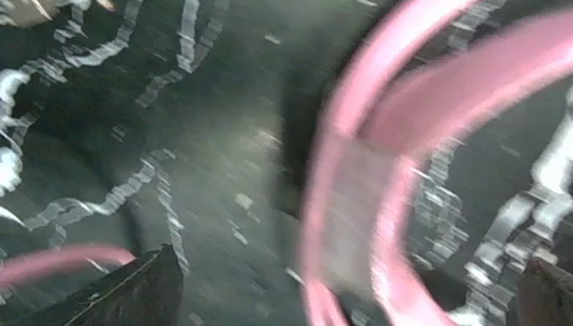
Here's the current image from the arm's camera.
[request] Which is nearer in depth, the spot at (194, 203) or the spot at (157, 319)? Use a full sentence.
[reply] Of the spot at (194, 203) and the spot at (157, 319), the camera is closer to the spot at (157, 319).
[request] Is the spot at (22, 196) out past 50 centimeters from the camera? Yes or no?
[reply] No
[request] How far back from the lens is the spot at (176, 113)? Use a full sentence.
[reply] The distance between the camera and the spot at (176, 113) comes out to 19.2 centimeters.
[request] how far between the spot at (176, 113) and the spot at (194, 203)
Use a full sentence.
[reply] The real-world distance between the spot at (176, 113) and the spot at (194, 203) is approximately 3.0 centimeters.
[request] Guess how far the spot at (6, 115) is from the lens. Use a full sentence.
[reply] The spot at (6, 115) has a depth from the camera of 18.4 centimeters.
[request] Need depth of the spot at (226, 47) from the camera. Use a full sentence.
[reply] Measured from the camera, the spot at (226, 47) is 18.6 centimeters away.
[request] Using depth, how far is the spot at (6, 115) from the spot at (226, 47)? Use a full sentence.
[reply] The vector from the spot at (6, 115) to the spot at (226, 47) has a length of 6.3 centimeters.
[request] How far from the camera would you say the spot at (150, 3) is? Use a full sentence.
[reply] In camera coordinates, the spot at (150, 3) has a depth of 17.9 centimeters.
